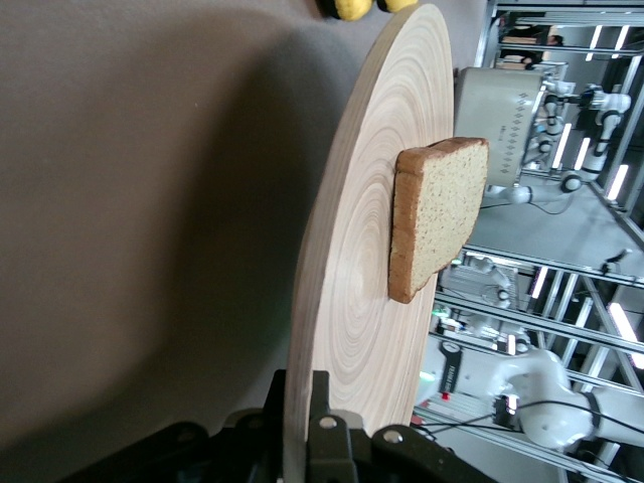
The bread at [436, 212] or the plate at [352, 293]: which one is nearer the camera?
plate
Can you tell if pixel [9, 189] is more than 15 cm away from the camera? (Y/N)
N.
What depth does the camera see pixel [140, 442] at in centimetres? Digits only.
10.6
